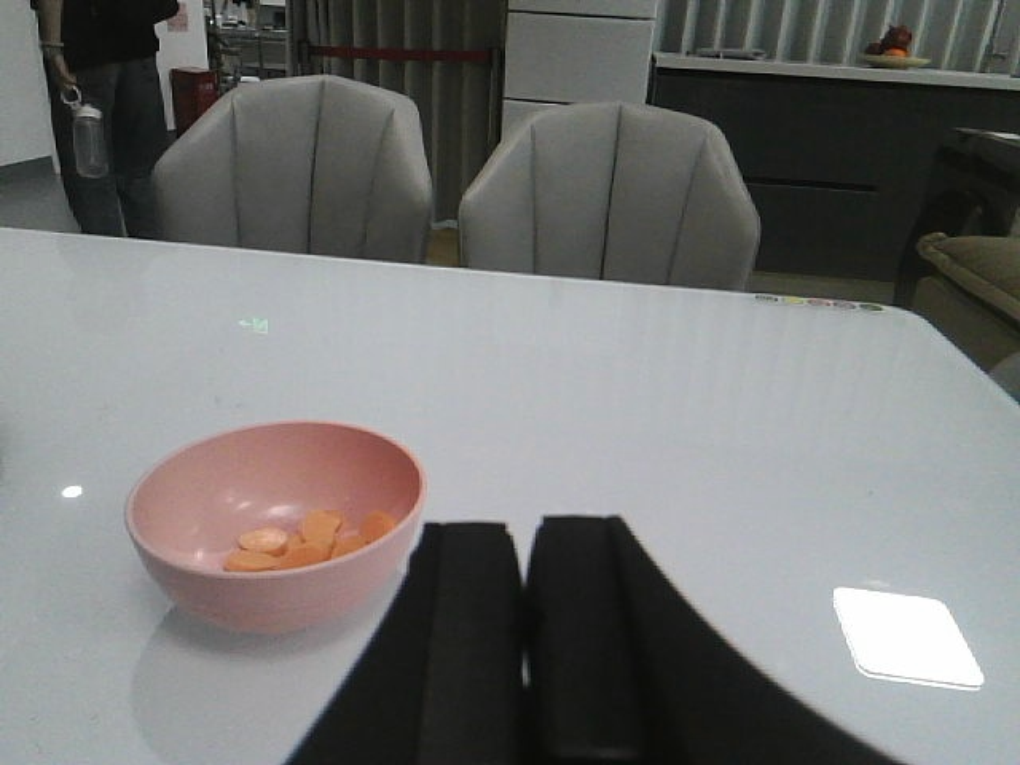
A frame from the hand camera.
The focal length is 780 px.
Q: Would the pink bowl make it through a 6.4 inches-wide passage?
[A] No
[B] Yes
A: B
